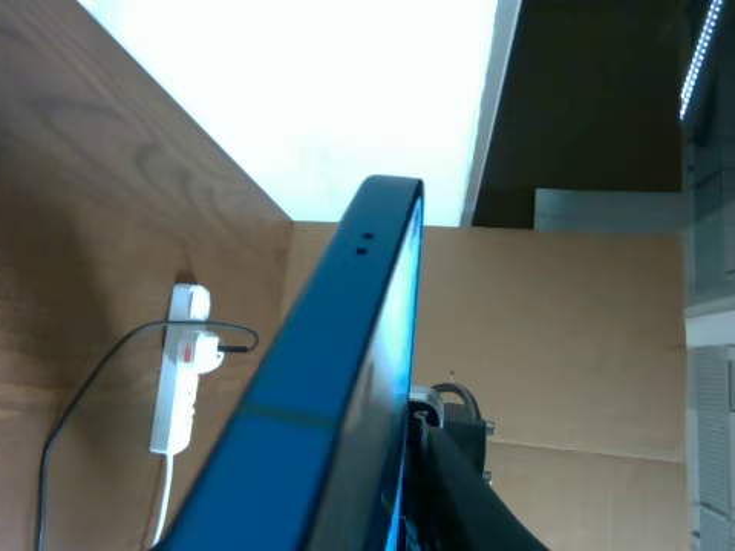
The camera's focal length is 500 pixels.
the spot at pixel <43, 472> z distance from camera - 42 centimetres
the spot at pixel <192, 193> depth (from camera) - 64 centimetres
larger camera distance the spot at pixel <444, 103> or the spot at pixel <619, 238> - The spot at pixel <619, 238>
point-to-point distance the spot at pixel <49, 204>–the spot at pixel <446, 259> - 72 centimetres
